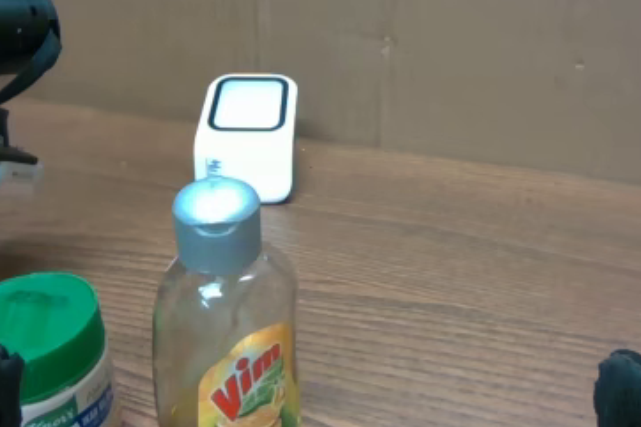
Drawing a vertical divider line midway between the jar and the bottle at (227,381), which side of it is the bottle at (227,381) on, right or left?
right

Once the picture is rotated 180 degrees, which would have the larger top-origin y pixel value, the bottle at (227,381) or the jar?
the jar

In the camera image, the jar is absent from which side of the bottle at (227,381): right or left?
right

